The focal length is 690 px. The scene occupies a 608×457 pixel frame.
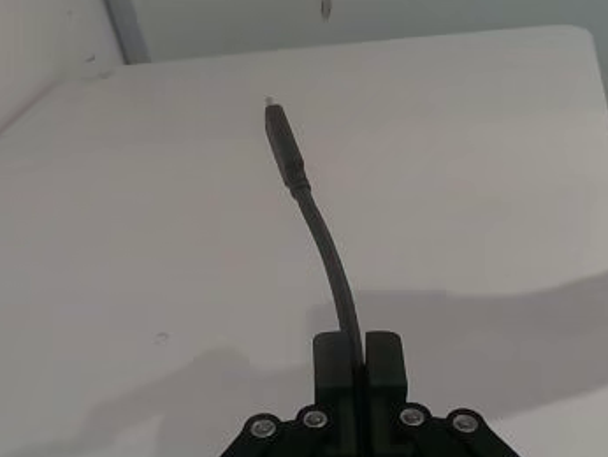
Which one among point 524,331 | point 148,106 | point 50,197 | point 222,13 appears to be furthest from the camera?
point 222,13

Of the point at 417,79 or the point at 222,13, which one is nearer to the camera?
the point at 417,79

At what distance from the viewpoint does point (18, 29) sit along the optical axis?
688 millimetres

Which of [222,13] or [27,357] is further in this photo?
[222,13]

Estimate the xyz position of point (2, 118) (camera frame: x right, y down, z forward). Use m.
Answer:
(-0.283, -0.102, 0.669)

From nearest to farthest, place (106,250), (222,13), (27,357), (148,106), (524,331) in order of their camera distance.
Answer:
(524,331) → (27,357) → (106,250) → (148,106) → (222,13)

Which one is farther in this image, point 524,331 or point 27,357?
point 27,357

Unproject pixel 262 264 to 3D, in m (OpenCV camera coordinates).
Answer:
(-0.024, 0.021, 0.402)

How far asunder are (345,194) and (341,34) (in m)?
0.367

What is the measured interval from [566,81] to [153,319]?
352 millimetres

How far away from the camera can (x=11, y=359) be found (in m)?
0.375

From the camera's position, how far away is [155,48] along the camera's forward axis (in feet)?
2.682

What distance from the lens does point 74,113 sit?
650 mm

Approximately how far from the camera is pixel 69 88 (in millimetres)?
705

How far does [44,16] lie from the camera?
72.2cm

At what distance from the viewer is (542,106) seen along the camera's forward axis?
0.496 metres

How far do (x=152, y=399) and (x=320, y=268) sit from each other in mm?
118

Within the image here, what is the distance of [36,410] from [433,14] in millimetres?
566

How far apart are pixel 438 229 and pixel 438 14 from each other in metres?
0.404

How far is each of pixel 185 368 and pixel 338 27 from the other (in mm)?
513

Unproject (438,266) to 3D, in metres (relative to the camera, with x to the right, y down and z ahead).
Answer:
(0.072, 0.021, 0.370)

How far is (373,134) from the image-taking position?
0.504 metres

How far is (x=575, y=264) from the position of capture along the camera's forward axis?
0.350 metres
